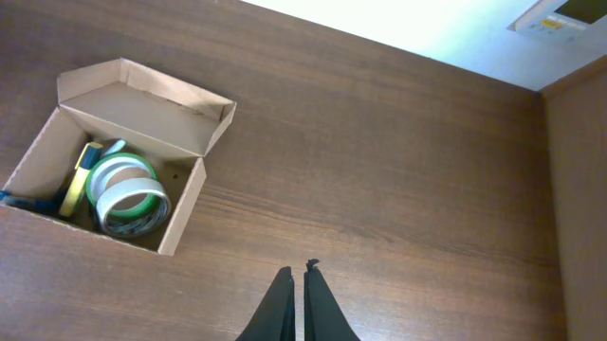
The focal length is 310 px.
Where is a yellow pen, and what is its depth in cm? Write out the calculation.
Location: (89, 157)
Edges: (63, 215), (96, 142)
Size in pixels = √((96 − 63)² + (215 − 142)²) = 80 px
True size ≈ 11.3 cm
Depth = focal length × true size ÷ size in pixels = 310 × 11.3 ÷ 80 = 43.8 cm
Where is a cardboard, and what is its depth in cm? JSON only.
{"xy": [125, 102], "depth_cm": 45.8}
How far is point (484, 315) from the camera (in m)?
0.55
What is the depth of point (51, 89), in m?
0.49
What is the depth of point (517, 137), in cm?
69.1
